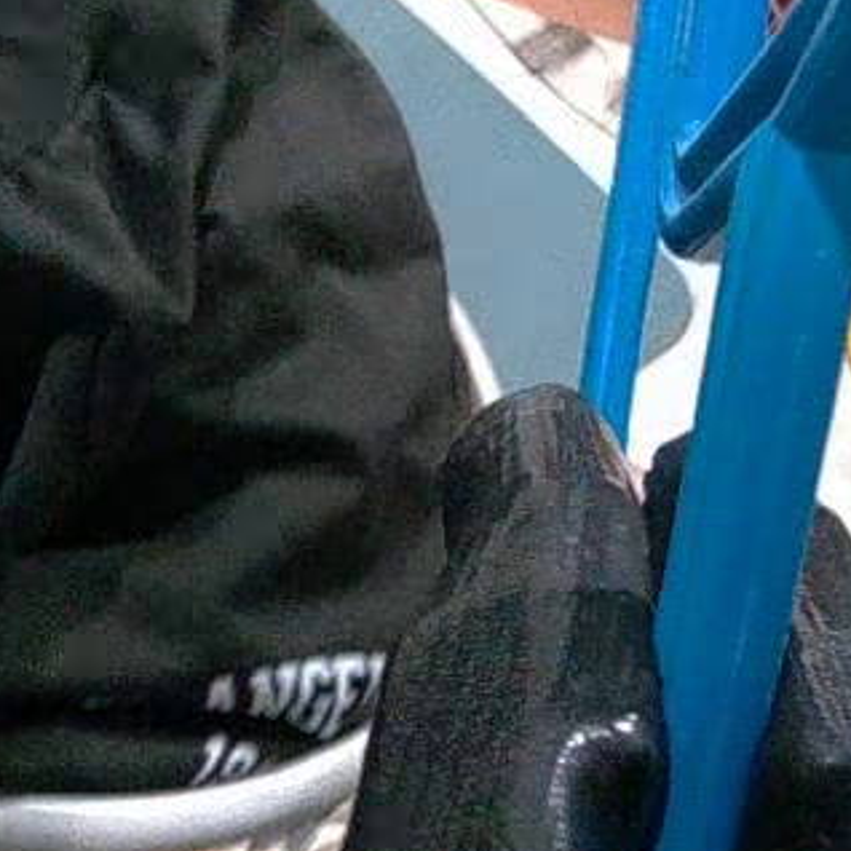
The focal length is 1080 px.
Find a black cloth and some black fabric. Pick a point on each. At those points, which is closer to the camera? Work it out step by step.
Black cloth: pixel (73, 402), depth ≈ 25.3 cm
Black fabric: pixel (549, 651), depth ≈ 6.0 cm
Comparison: 6.0 < 25.3
Answer: black fabric
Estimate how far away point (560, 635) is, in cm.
6.1
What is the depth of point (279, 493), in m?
0.30
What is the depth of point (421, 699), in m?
0.06
